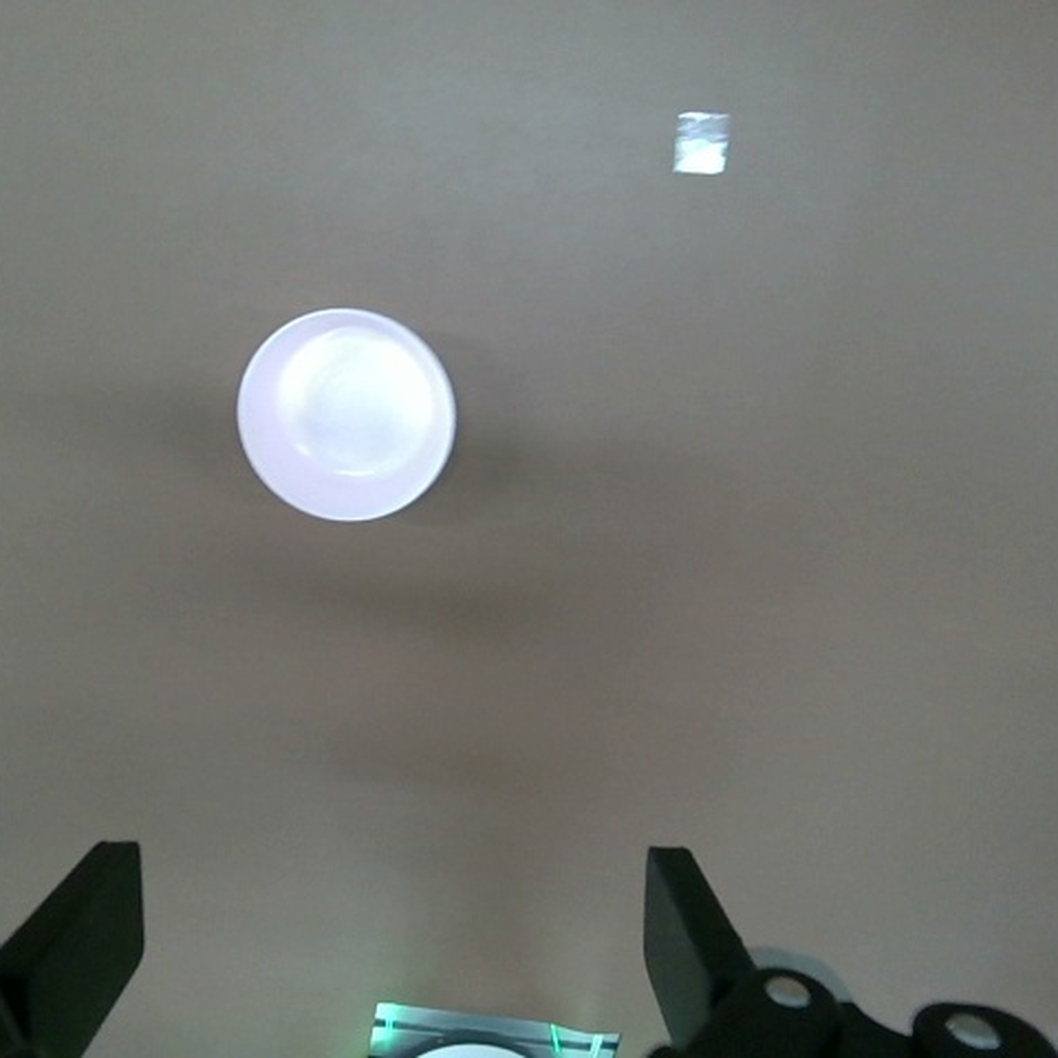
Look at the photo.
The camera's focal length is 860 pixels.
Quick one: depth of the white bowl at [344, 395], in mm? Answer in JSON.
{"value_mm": 514}

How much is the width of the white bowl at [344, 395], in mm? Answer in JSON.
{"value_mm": 125}

